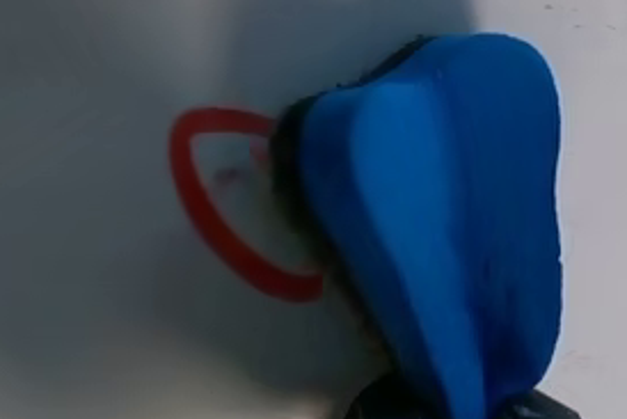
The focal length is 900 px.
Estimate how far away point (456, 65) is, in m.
0.104
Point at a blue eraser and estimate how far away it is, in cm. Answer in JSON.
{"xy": [454, 207], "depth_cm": 10.7}
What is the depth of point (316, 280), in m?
0.131
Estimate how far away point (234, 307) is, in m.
0.127
